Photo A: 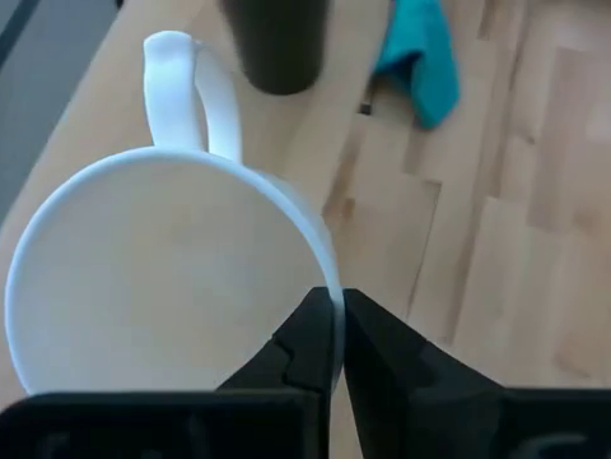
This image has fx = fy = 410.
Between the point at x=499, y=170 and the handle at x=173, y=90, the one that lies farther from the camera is the point at x=499, y=170.
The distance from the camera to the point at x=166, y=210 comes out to 0.124 metres.
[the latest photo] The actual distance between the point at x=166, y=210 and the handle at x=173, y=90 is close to 0.036 metres.
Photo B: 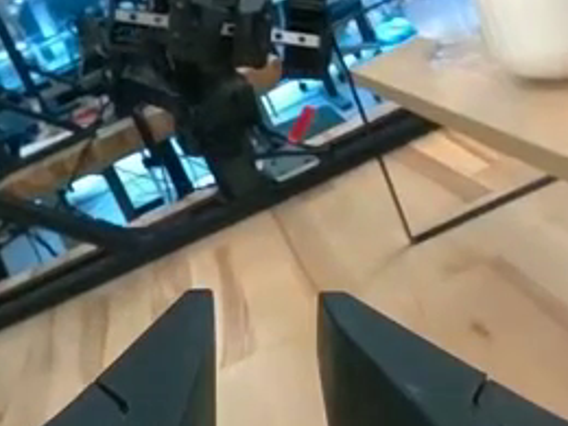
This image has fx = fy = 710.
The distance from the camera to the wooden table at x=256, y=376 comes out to 0.484 metres.
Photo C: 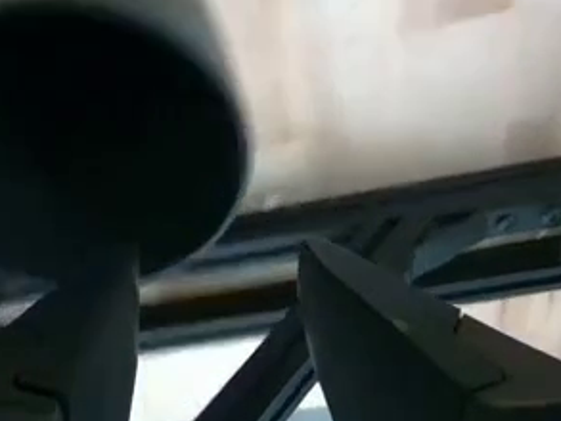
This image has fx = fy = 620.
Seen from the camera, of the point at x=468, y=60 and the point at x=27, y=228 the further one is the point at x=468, y=60.
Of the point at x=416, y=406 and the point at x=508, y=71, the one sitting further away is the point at x=508, y=71.
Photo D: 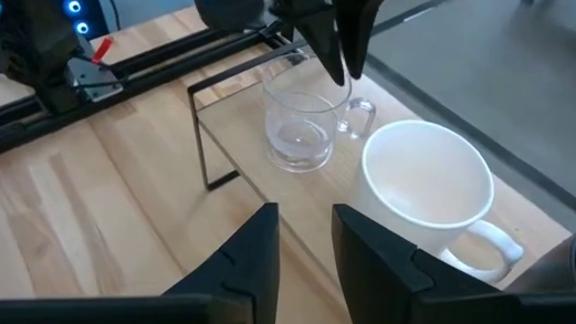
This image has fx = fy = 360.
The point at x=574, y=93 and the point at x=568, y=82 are 0.102 metres apart.
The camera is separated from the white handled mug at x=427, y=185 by 0.280 metres.
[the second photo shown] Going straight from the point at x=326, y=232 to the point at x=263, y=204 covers 0.143 metres.
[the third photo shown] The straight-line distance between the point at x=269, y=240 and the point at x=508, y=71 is 0.128 metres.
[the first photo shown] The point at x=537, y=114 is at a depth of 0.442 metres.
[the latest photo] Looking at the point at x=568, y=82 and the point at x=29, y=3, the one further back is the point at x=568, y=82.
